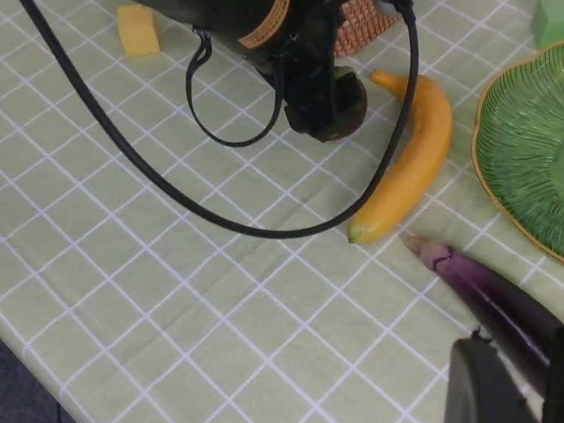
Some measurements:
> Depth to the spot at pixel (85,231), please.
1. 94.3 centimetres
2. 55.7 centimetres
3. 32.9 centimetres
2.
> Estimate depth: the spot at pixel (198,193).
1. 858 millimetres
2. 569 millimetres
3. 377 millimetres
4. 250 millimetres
2.
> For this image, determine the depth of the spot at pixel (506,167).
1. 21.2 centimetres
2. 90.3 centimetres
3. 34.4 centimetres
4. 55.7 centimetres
4.
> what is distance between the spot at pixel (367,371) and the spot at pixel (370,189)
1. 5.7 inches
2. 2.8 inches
1.
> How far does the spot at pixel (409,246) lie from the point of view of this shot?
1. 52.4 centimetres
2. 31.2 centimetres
1.
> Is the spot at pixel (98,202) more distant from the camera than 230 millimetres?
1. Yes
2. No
1.
